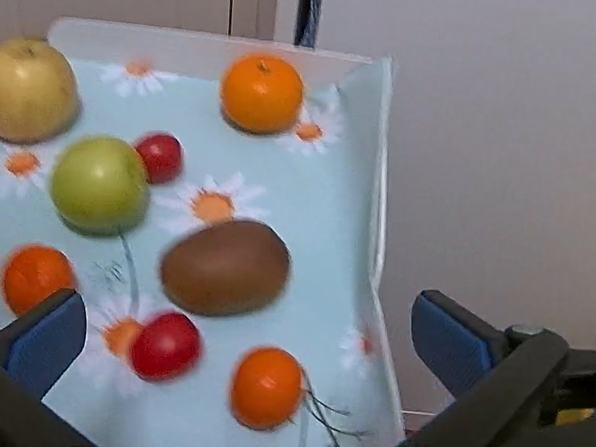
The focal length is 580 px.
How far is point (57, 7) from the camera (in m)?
1.47
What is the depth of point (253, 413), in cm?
23.2
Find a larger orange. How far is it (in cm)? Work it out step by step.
Location: (259, 89)
Opposite edges: (221, 81), (300, 106)
Size in pixels = √((300 − 221)² + (106 − 81)²) = 83 px
Physical size ≈ 5.8 cm
Depth = focal length × physical size ÷ size in pixels = 580 × 5.8 ÷ 83 = 40.5 cm
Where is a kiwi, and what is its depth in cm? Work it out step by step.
Location: (234, 266)
Opposite edges: (163, 285), (288, 254)
Size in pixels = √((288 − 163)² + (285 − 254)²) = 129 px
Physical size ≈ 6.5 cm
Depth = focal length × physical size ÷ size in pixels = 580 × 6.5 ÷ 129 = 29.2 cm
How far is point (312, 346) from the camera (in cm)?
28.2
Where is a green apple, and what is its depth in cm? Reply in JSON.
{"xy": [97, 186], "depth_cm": 30.4}
